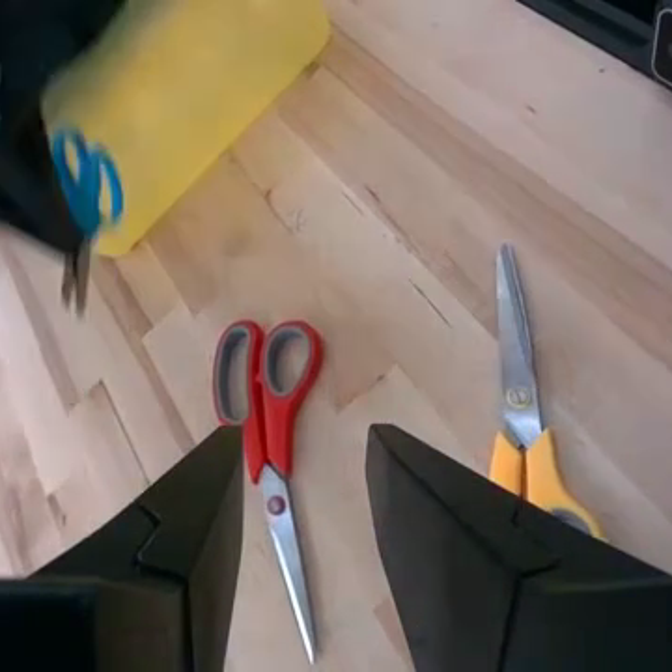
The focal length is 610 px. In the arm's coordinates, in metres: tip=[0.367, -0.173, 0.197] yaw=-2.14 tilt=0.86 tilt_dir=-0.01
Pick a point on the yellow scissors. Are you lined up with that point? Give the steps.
Yellow scissors: at (523, 469)
Spot straight below the gripper: (517, 514)
Offset right in the picture ≈ 0.006 m
Offset up in the picture ≈ 0.020 m
Picture right, in the arm's axes = (cos(yaw), sin(yaw)) = (cos(-2.14), sin(-2.14)) = (-0.539, -0.842)
Picture up, in the arm's axes = (-sin(yaw), cos(yaw)) = (0.842, -0.539)
Move = offset right * picture right + offset up * picture up = 0.006 * (-0.539, -0.842) + 0.020 * (0.842, -0.539) = (0.014, -0.016) m
Target = tip + move = (0.367, -0.173) + (0.014, -0.016) = (0.381, -0.189) m
Distance to move = sqrt(0.014^2 + (-0.016)^2) = 0.021 m
Lined up (within 0.02 m)? 0.021 >= 0.02, so no
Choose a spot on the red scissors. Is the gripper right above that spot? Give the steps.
Red scissors: at (262, 407)
Spot straight below the gripper: (517, 514)
Offset right in the picture ≈ -0.134 m
Offset up in the picture ≈ 0.066 m
Picture right, in the arm's axes = (cos(yaw), sin(yaw)) = (cos(-2.14), sin(-2.14)) = (-0.539, -0.842)
Picture up, in the arm's axes = (-sin(yaw), cos(yaw)) = (0.842, -0.539)
Move = offset right * picture right + offset up * picture up = -0.134 * (-0.539, -0.842) + 0.066 * (0.842, -0.539) = (0.128, 0.077) m
Target = tip + move = (0.367, -0.173) + (0.128, 0.077) = (0.495, -0.096) m
Distance to move = sqrt(0.128^2 + 0.077^2) = 0.149 m
Lined up (within 0.02 m)? 0.149 >= 0.02, so no
